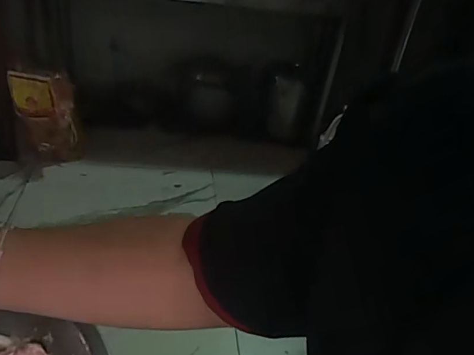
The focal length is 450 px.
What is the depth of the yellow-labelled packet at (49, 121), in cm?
140.5
